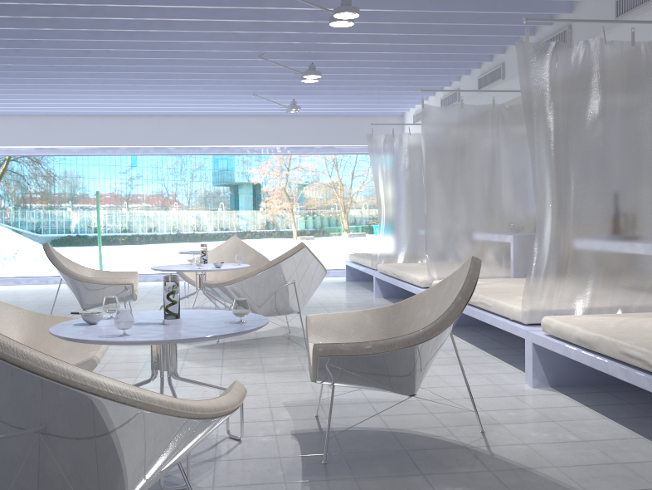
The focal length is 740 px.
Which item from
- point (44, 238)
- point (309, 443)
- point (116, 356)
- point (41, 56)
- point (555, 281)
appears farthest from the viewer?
point (44, 238)

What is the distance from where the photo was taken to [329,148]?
11.2m

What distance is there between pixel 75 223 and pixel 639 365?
10.9m

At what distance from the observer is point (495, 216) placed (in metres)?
6.27

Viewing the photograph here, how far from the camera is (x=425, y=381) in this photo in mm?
4143

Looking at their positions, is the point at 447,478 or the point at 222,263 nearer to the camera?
the point at 447,478

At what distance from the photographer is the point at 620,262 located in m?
4.07

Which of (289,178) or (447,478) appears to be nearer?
(447,478)

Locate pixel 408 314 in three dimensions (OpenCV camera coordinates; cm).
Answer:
(38, 32, 340)

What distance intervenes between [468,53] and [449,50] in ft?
0.62

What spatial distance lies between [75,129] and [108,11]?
17.9 ft

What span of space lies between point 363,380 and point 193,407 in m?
1.21

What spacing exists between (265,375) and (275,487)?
1.81 m

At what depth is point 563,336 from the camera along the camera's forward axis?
3589 mm

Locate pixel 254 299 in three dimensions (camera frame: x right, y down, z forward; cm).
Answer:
(-51, 39, 527)

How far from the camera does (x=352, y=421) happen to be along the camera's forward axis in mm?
3360

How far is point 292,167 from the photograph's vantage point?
1280cm

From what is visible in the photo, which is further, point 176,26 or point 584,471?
point 176,26

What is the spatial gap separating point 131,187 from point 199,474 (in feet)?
33.9

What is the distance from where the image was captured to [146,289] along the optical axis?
9.80 metres

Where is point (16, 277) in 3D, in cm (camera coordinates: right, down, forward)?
(-453, 48, 1074)

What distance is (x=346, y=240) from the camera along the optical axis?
42.5 feet

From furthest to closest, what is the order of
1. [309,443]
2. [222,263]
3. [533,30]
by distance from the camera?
[533,30] → [222,263] → [309,443]
